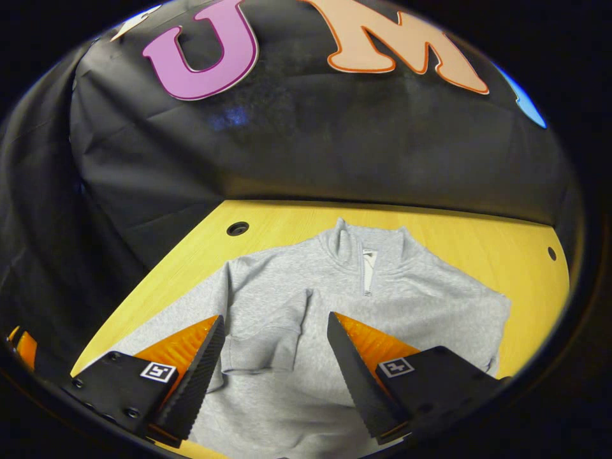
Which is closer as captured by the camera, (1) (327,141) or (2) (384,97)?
(2) (384,97)

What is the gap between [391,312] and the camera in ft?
0.769

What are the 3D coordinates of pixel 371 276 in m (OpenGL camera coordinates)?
(0.101, -0.080, -0.294)

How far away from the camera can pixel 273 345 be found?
0.197 metres

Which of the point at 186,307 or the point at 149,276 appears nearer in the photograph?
the point at 186,307

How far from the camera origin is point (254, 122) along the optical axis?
0.379 meters

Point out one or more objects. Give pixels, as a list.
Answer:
- table [460,242]

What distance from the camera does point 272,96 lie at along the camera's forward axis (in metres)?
0.328

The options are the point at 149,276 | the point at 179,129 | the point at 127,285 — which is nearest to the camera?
the point at 149,276

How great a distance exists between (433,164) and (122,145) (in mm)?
821

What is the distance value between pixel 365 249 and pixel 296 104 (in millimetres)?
339

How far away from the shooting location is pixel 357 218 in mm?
442

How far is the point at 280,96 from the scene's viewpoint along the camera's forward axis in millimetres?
327

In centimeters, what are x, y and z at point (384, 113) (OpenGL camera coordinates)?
(15.9, 25.0, -31.3)

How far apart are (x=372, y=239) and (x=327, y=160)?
0.208 metres

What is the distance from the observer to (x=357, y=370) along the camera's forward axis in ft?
0.248

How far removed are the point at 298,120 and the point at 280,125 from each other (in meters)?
0.040

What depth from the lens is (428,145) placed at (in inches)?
12.96
